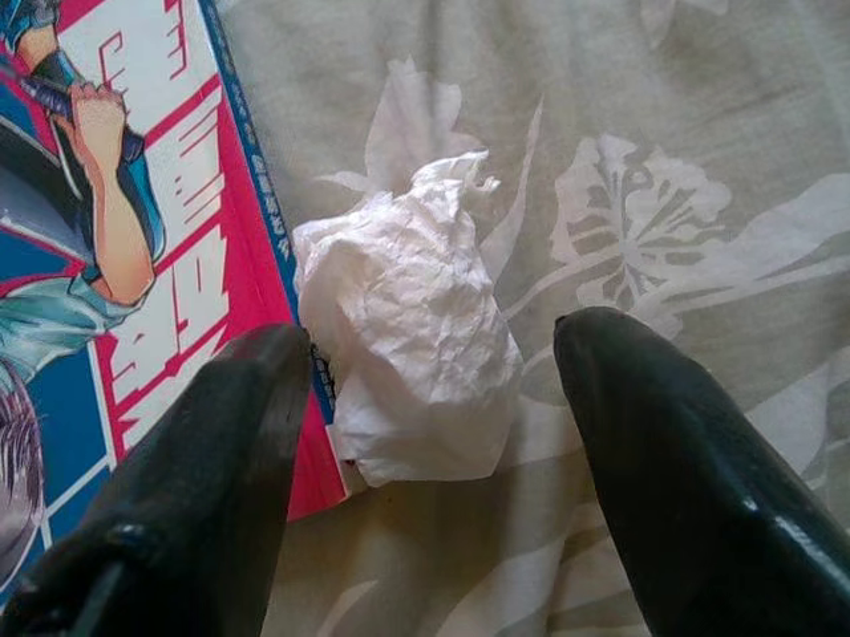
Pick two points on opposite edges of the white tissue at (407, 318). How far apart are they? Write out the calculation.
Physical size ≈ 5.8 cm
Edge pixels: (391, 195), (430, 479)
Apparent size = √((430 - 391)² + (479 - 195)²) = 287 px
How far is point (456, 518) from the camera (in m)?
0.13
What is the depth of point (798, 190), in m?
0.13
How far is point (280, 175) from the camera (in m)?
0.14
